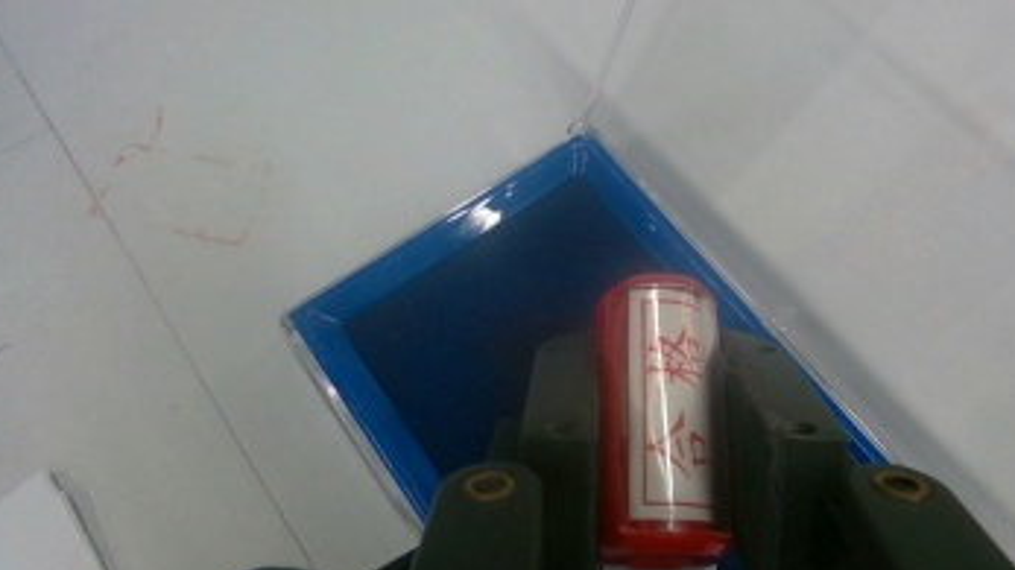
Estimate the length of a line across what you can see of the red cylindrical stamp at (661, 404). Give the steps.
Real span ≈ 4.3 cm
Endpoints: (659, 275), (664, 568)
Span in pixels = √((664 − 659)² + (568 − 275)²) = 293 px
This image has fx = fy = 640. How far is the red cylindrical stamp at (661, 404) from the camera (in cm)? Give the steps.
Distance = focal length × real span / span in pixels = 640 × 4.3 / 293 = 9.4 cm
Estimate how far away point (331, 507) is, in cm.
14.1
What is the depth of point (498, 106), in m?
0.18
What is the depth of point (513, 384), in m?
0.14
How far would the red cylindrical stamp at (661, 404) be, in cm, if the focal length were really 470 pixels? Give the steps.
Distance = focal length × real span / span in pixels = 470 × 4.3 / 293 = 6.9 cm
